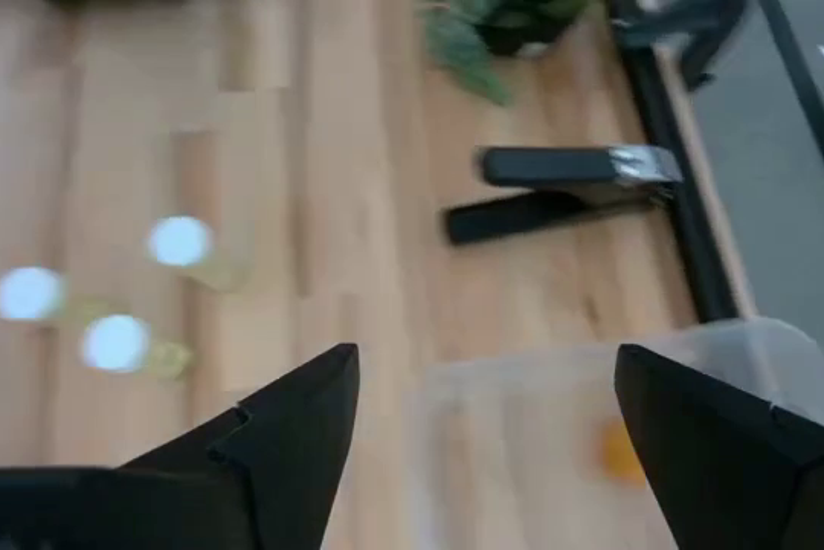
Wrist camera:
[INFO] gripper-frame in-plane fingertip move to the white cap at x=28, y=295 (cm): left 21, down 3
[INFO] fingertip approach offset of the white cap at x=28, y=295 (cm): 12
